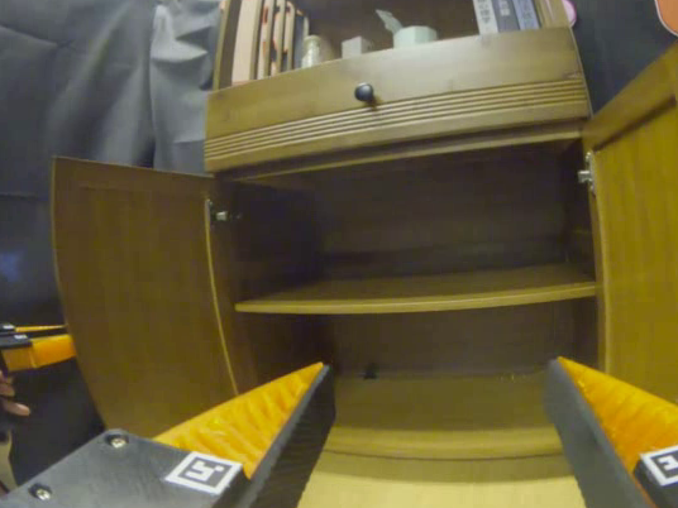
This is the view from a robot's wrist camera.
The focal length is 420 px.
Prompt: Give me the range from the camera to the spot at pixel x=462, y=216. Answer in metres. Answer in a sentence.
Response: The depth of the spot at pixel x=462, y=216 is 0.833 metres.

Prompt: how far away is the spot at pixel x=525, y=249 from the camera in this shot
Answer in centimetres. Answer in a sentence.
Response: In camera coordinates, the spot at pixel x=525, y=249 has a depth of 78.5 centimetres.

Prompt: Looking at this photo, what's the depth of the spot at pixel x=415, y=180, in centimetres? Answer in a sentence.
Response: Seen from the camera, the spot at pixel x=415, y=180 lies at a depth of 86.2 centimetres.

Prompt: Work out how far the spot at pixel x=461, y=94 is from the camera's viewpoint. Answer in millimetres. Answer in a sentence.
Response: In camera coordinates, the spot at pixel x=461, y=94 has a depth of 451 millimetres.

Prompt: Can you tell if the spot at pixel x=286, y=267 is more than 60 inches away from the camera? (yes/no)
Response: No.

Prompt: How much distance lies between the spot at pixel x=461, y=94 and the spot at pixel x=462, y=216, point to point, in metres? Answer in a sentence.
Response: The spot at pixel x=462, y=216 lies at a distance from the spot at pixel x=461, y=94 of about 0.422 metres.

